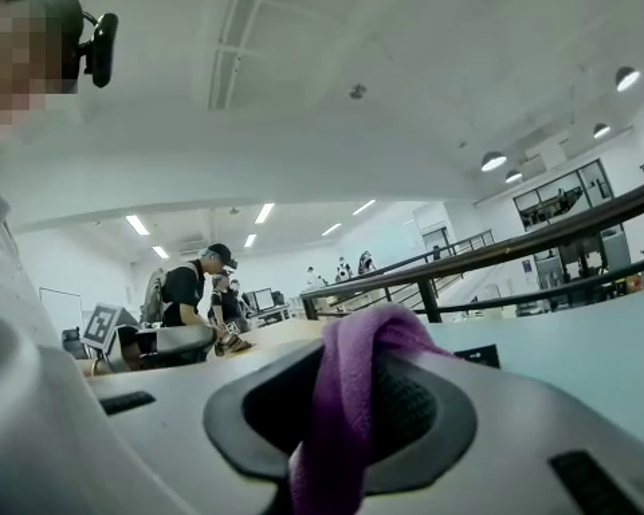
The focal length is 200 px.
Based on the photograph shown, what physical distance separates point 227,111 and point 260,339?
2.510 metres

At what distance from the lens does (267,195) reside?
2.117 m

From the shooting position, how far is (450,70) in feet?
5.583

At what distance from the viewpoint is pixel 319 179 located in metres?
2.441

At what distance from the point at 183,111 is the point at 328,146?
6.154ft

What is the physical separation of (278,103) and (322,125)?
69.5 centimetres

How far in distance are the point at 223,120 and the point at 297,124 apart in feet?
3.102

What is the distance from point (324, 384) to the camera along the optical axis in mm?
91

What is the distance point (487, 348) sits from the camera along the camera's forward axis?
31.1cm

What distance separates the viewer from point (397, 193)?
3.068 metres

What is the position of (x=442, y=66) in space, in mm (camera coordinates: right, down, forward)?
(1500, -2456, 1664)

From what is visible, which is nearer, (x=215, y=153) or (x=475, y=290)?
(x=215, y=153)

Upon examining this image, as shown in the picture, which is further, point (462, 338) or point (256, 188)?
point (256, 188)

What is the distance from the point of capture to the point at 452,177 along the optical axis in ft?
12.815

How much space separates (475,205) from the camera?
4.946m

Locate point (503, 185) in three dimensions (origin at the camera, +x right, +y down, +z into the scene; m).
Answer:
(5.379, -2.057, 4.392)

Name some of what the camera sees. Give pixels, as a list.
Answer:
- purple cloth (348, 423)

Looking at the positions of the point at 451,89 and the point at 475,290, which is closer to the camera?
the point at 451,89
